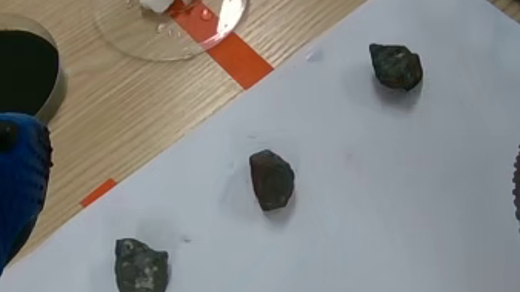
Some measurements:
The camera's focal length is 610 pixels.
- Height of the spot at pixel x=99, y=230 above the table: 0 cm.
